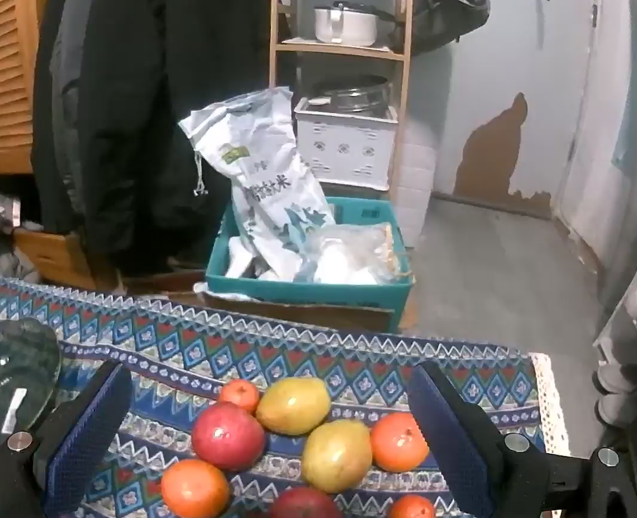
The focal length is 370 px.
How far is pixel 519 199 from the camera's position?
162.6 cm

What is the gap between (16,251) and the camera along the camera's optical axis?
879 millimetres

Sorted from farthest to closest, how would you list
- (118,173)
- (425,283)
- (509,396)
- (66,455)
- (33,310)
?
(425,283), (118,173), (33,310), (509,396), (66,455)

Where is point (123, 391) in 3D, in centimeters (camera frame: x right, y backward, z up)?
(-5.8, -9.5, -4.0)

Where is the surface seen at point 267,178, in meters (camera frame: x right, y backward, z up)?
(-0.093, -0.671, 0.150)

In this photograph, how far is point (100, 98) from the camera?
1.727 feet

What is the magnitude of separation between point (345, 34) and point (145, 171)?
1.710 ft

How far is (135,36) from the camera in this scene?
0.51 meters

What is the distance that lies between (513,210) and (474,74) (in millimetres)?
693

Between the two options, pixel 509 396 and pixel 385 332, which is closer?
pixel 509 396

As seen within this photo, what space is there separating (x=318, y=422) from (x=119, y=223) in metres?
0.56

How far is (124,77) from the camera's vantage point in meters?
0.53

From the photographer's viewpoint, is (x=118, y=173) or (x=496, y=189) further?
(x=496, y=189)

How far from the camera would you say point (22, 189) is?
921mm

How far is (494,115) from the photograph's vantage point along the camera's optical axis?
1.42 meters

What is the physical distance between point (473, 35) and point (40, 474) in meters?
1.69

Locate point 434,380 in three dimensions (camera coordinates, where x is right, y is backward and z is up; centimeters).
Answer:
(3.4, -10.0, -3.5)

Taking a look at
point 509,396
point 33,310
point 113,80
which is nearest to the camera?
point 509,396

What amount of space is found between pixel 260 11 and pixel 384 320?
0.74 m

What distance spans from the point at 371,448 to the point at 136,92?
655mm

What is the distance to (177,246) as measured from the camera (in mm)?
965

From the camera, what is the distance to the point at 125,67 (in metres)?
0.52

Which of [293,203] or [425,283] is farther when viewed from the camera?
[425,283]
